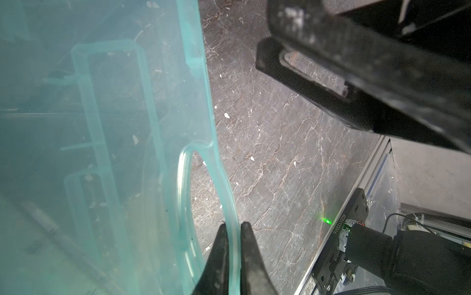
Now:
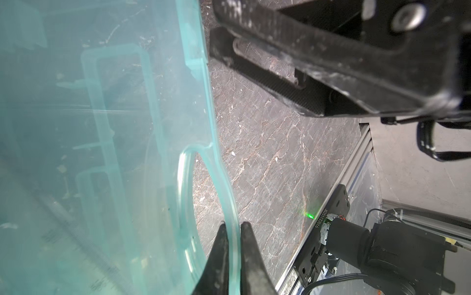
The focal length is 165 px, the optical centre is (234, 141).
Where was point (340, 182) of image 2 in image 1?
[358, 186]
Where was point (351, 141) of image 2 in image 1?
[370, 143]
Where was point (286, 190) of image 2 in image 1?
[304, 195]
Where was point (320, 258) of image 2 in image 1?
[339, 266]
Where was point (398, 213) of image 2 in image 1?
[419, 218]
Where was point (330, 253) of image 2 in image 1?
[349, 260]
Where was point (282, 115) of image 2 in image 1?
[300, 117]
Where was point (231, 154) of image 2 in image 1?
[250, 159]
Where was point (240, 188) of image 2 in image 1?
[259, 194]
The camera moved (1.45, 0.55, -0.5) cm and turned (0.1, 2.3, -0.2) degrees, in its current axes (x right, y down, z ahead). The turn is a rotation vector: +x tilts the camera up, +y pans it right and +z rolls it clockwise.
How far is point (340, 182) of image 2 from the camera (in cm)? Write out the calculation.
Match in image 1: (358, 186)
Lens distortion: small
With the camera's turn undone = (358, 186) rotated by (-0.1, -2.3, 0.2) degrees = (348, 185)
Parallax in x = 348 - 340 = 8 px, too small to triangulate
Estimated depth ≈ 36.6 cm
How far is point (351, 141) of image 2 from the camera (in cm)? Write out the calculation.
Match in image 1: (370, 143)
Lens distortion: small
With the camera's turn undone = (370, 143) rotated by (-0.1, -2.3, 0.2) degrees = (359, 144)
Parallax in x = 359 - 351 = 8 px, too small to triangulate
Estimated depth ≈ 40.1 cm
